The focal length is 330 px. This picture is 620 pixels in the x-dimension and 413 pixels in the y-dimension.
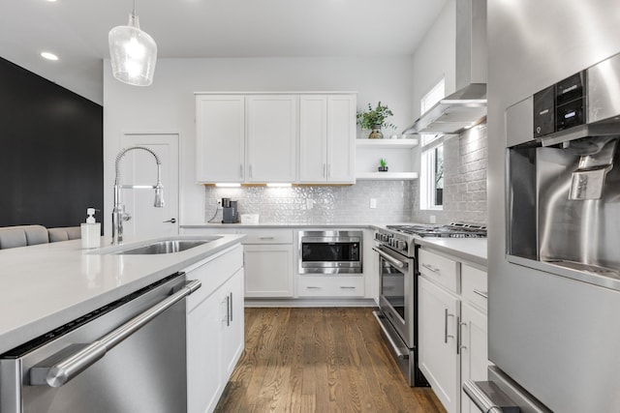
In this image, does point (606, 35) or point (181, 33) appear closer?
point (606, 35)

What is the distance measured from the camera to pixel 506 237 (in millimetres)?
727

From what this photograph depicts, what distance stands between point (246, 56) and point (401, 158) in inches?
92.5

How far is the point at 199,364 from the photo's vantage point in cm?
141

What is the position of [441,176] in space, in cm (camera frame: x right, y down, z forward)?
(139, -32, 346)

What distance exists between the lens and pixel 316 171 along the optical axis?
3805 mm

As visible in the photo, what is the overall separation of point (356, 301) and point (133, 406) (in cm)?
303

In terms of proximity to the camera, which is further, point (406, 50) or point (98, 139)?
point (98, 139)

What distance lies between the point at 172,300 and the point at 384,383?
1618 mm

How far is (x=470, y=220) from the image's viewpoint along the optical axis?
2.66 m

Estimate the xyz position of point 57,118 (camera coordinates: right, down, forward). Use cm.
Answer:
(-385, -134, 500)

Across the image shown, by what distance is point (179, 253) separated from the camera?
136cm

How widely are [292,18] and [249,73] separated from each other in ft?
3.50

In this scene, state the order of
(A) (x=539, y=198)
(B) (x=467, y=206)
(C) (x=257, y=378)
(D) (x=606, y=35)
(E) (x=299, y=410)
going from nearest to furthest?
1. (D) (x=606, y=35)
2. (A) (x=539, y=198)
3. (E) (x=299, y=410)
4. (C) (x=257, y=378)
5. (B) (x=467, y=206)

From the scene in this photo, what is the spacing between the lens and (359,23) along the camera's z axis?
3.39m

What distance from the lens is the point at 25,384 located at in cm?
54

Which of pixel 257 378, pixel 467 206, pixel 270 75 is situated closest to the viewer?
pixel 257 378

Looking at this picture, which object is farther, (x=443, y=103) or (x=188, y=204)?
(x=188, y=204)

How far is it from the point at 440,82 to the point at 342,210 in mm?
1809

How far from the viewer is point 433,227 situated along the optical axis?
272 centimetres

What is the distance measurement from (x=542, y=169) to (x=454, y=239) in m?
1.32

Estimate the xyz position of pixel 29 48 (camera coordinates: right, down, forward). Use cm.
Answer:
(-333, -187, 389)

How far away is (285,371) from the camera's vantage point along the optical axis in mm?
2236
